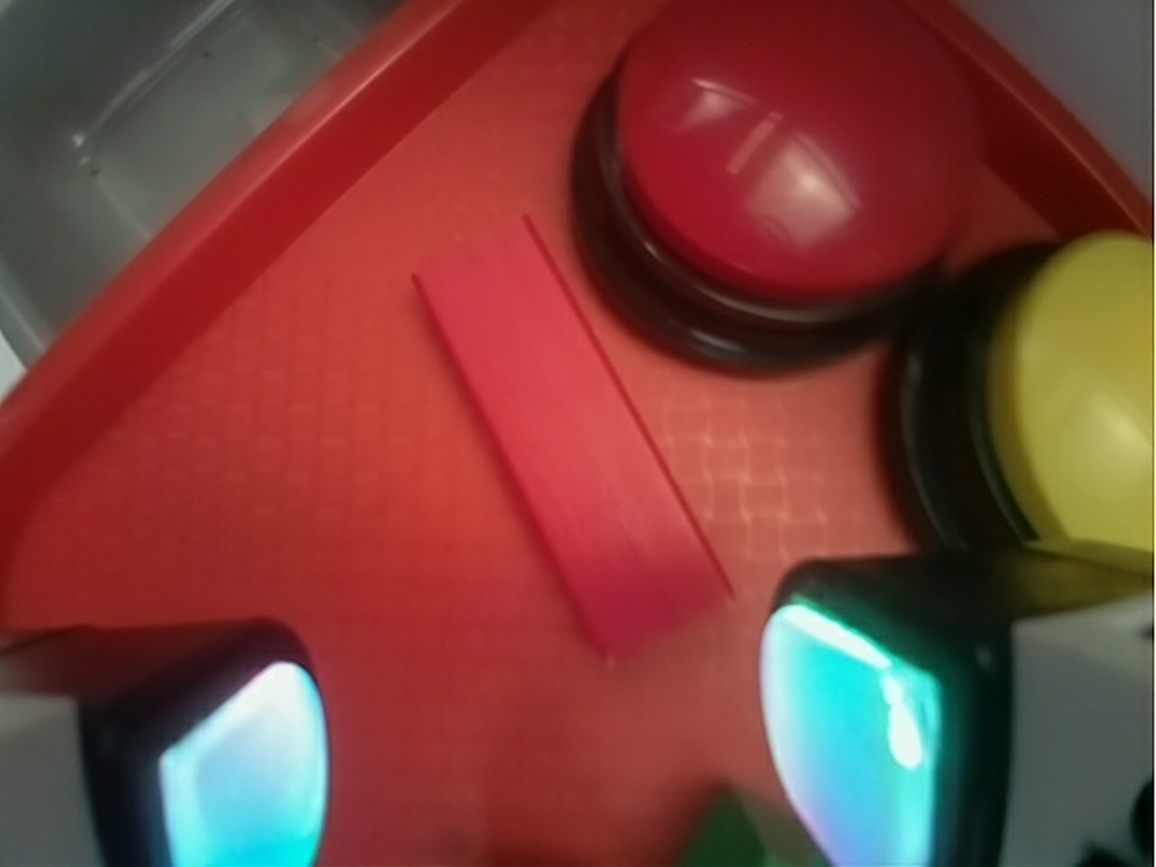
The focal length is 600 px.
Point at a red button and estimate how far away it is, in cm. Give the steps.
Pixel: (801, 154)
Opposite edges: (622, 151), (976, 151)
Apparent size = 976 - 622 = 354 px
Actual size ≈ 6.7 cm
Depth = focal length * actual size / apparent size = 600 * 6.7 / 354 = 11.4 cm
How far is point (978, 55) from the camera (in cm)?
12.8
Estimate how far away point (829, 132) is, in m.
0.10
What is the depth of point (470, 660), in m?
0.13
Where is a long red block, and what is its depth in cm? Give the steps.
Pixel: (640, 569)
Opposite edges: (470, 245), (670, 629)
Apparent size = sqrt((670 - 470)^2 + (629 - 245)^2) = 433 px
Actual size ≈ 8.9 cm
Depth = focal length * actual size / apparent size = 600 * 8.9 / 433 = 12.3 cm
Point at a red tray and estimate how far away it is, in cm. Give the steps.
Pixel: (250, 438)
Opposite edges: (208, 188), (768, 759)
Apparent size = sqrt((768 - 208)^2 + (759 - 188)^2) = 800 px
Actual size ≈ 17.7 cm
Depth = focal length * actual size / apparent size = 600 * 17.7 / 800 = 13.3 cm
